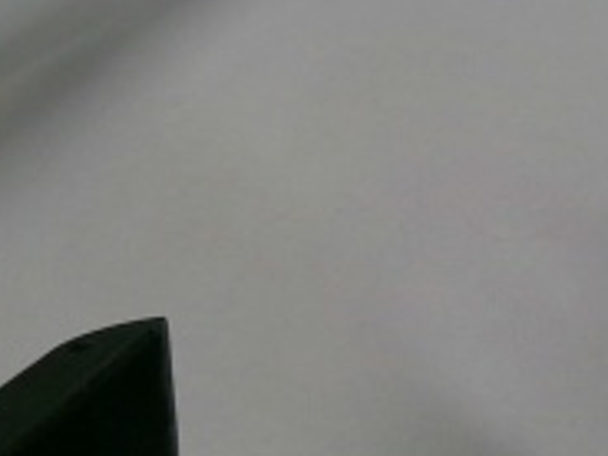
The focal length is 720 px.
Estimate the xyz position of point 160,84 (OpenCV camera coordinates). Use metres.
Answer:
(-0.062, -0.064, 0.349)

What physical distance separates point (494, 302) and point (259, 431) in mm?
70

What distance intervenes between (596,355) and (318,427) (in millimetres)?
71

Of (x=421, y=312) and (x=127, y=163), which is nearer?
(x=421, y=312)

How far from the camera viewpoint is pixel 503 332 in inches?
6.65

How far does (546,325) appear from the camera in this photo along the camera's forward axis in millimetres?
164

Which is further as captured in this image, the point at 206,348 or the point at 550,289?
the point at 206,348

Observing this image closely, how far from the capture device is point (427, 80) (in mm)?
250

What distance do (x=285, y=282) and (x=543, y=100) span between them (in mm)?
96

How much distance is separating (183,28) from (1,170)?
109 millimetres

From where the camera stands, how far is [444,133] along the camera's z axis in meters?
0.228

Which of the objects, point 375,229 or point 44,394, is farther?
point 375,229

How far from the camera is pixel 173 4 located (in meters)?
0.403

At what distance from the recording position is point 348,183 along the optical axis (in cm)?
23.6

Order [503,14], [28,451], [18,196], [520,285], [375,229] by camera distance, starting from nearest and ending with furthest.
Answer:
[28,451], [520,285], [375,229], [503,14], [18,196]

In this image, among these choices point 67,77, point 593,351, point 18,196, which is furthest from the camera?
point 67,77

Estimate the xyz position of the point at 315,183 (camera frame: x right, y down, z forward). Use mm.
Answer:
(5, -15, 245)

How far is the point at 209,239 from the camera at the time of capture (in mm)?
254

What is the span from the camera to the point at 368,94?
0.263m

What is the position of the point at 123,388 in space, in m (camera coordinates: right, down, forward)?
(-0.020, 0.019, 0.087)

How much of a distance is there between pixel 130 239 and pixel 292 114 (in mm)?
75

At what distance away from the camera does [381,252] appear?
0.208m
